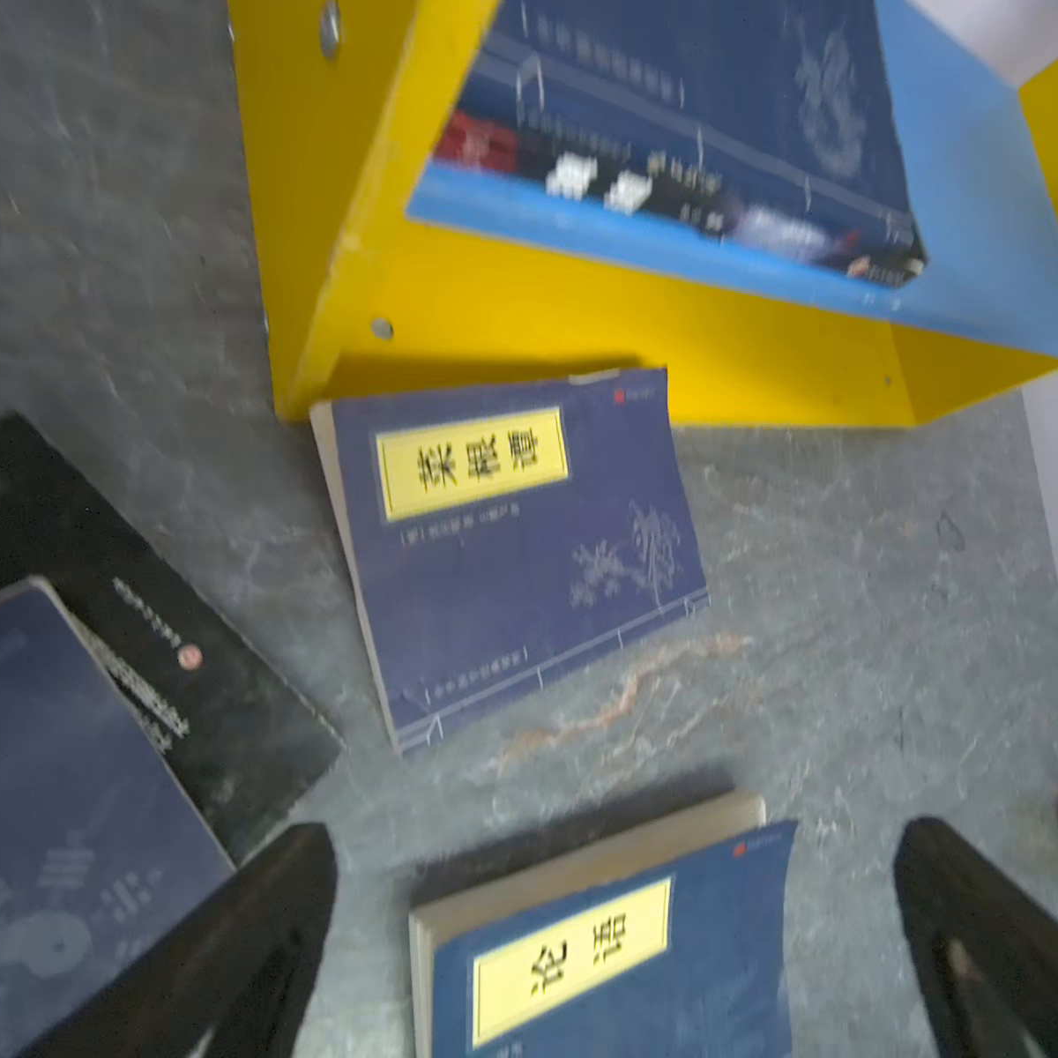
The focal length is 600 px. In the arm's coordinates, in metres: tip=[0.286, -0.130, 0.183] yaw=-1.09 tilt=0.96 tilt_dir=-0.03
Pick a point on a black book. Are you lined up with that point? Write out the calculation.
Black book: pixel (22, 512)
Going straight down, the gripper lands at: (340, 792)
Gap right in the picture ≈ -0.104 m
Gap up in the picture ≈ 0.079 m
Picture right, in the arm's axes = (cos(yaw), sin(yaw)) = (cos(-1.09), sin(-1.09)) = (0.462, -0.887)
Picture up, in the arm's axes = (-sin(yaw), cos(yaw)) = (0.887, 0.462)
Move = gap right · picture right + gap up · picture up = -0.104 · (0.462, -0.887) + 0.079 · (0.887, 0.462) = (0.022, 0.129) m
Target = tip + move = (0.286, -0.130) + (0.022, 0.129) = (0.308, -0.001) m
Length of the move = √(0.022² + 0.129²) = 0.131 m
Lined up (within 0.02 m)? 0.131 ≥ 0.02, so no
